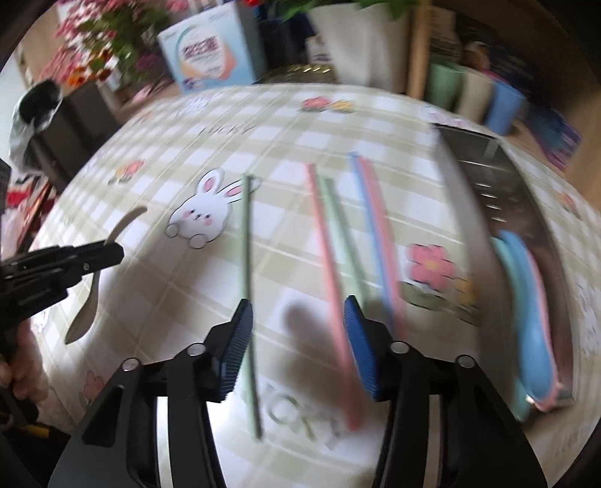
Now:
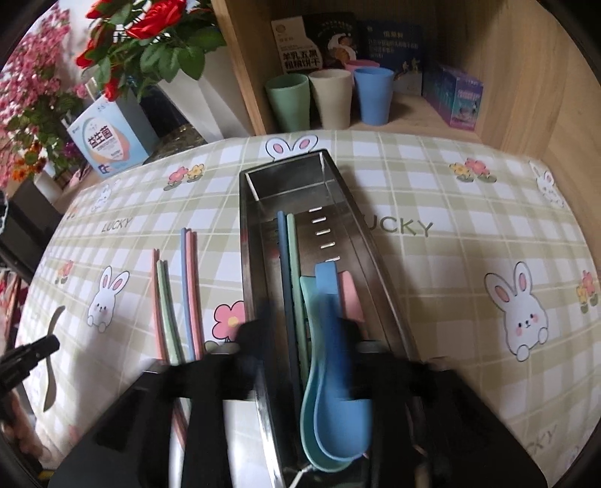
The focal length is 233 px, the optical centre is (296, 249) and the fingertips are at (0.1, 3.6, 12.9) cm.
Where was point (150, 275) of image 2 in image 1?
[304, 189]
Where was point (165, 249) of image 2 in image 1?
[324, 167]
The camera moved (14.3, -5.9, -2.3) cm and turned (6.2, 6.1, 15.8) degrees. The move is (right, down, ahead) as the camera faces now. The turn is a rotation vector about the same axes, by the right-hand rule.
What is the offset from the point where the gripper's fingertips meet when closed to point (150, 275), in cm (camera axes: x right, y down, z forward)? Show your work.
Same point in image 1: (304, 189)
Lens distortion: too large to triangulate
Depth by eye ≈ 23.2 cm
Right of the camera ≈ -17.0 cm
Down from the camera ≈ 3.1 cm
From the fingertips = (right, down, depth) − fingertips = (-17.0, 3.1, 23.2) − (0.1, 3.6, 12.9) = (-17.1, -0.5, 10.3) cm
If I closed now, would that point be between the fingertips? no
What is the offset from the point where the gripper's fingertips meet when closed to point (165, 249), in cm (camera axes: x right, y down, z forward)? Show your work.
Same point in image 1: (324, 167)
Lens distortion: too large to triangulate
Depth by eye ≈ 25.0 cm
Right of the camera ≈ -15.9 cm
Down from the camera ≈ 0.1 cm
From the fingertips = (right, down, depth) − fingertips = (-15.9, 0.1, 25.0) − (0.1, 3.6, 12.9) = (-16.0, -3.5, 12.1) cm
If I closed now, would that point be between the fingertips? no
